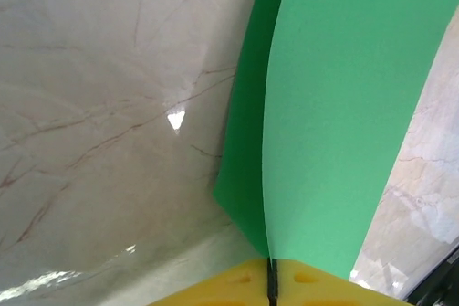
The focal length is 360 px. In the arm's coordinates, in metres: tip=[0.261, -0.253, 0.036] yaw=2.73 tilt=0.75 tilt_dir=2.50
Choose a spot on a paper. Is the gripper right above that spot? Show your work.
Paper: at (348, 87)
Spot straight below the gripper: (226, 234)
Gap right in the picture ≈ 0.044 m
Gap up in the picture ≈ 0.034 m
Picture right, in the arm's axes = (cos(yaw), sin(yaw)) = (cos(2.73), sin(2.73)) = (-0.916, 0.400)
Picture up, in the arm's axes = (-sin(yaw), cos(yaw)) = (-0.400, -0.916)
Move = gap right * picture right + gap up * picture up = 0.044 * (-0.916, 0.400) + 0.034 * (-0.400, -0.916) = (-0.054, -0.014) m
New position = tip + move = (0.261, -0.253) + (-0.054, -0.014) = (0.207, -0.267) m
Distance to move = sqrt((-0.054)^2 + (-0.014)^2) = 0.056 m
Lined up (within 0.02 m)? 0.056 >= 0.02, so no
